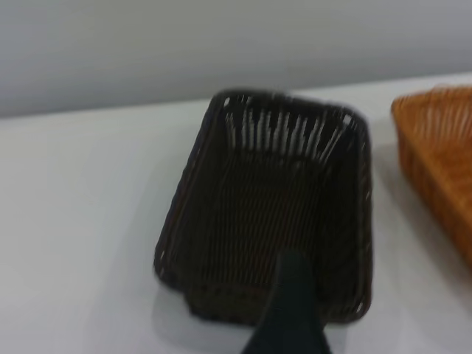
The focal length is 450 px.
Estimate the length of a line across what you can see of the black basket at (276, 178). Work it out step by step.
Real size ≈ 22.7 cm
Edges: (170, 207), (370, 207)
Apparent size = 370 - 170 = 200 px
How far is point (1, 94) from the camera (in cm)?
83.4
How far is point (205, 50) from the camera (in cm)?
84.9
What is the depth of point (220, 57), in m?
0.86
